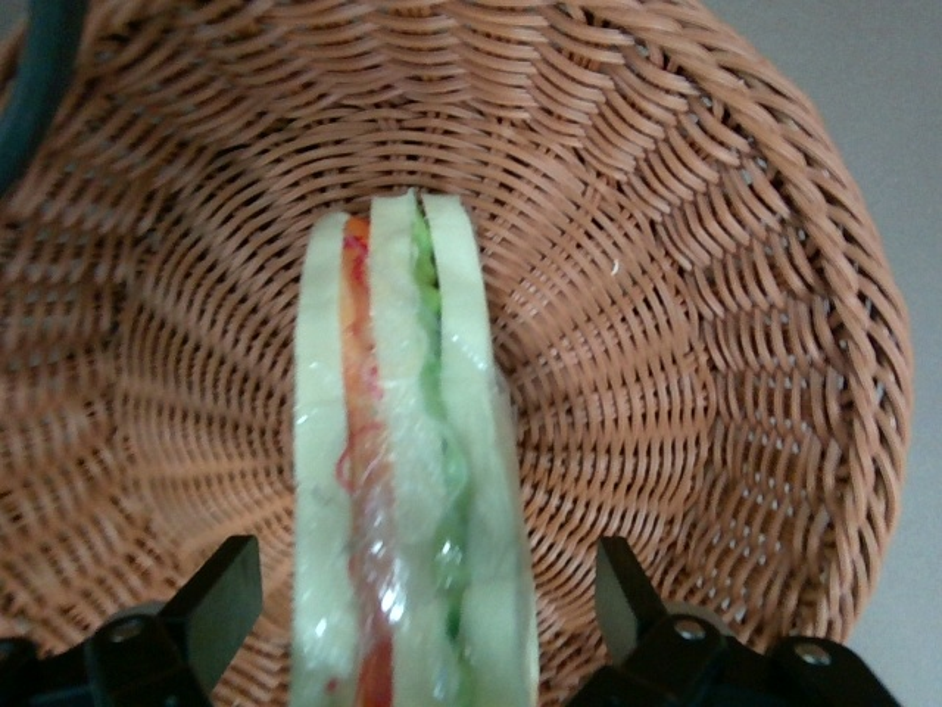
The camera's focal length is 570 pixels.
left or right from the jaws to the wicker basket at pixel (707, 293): right
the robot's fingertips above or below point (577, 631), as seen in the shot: above
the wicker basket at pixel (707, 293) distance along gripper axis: 3.0 centimetres
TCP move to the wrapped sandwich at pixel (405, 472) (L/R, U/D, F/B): left 0.4 centimetres, up 3.2 centimetres and back 2.8 centimetres
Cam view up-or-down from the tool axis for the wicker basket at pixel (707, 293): up
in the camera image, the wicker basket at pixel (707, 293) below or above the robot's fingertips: above
